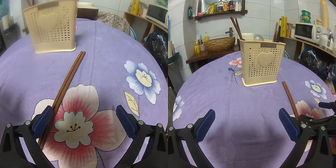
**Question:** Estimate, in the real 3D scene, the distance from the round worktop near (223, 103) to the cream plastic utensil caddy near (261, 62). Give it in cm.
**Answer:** about 16.6 centimetres

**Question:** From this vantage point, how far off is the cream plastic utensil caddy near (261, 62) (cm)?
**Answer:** about 23.6 centimetres

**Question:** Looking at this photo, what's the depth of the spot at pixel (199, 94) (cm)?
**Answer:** about 22.8 centimetres

